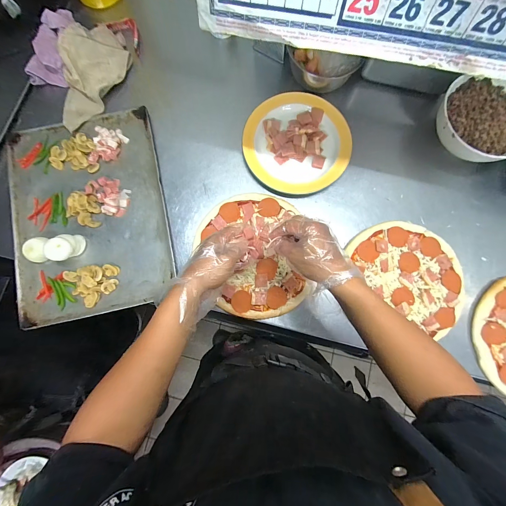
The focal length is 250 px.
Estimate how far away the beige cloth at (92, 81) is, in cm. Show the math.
Opposite edges: (75, 22), (74, 130)
Actual span ≈ 25.3 cm
Span in pixels = √((75 - 74)² + (130 - 22)²) = 108 px
Depth = focal length · actual span / span in pixels = 250 · 25.3 / 108 = 58.6 cm
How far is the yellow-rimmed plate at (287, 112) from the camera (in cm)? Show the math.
Opposite edges: (241, 142), (352, 142)
Actual span ≈ 25.3 cm
Span in pixels = 352 - 241 = 111 px
Depth = focal length · actual span / span in pixels = 250 · 25.3 / 111 = 57.0 cm
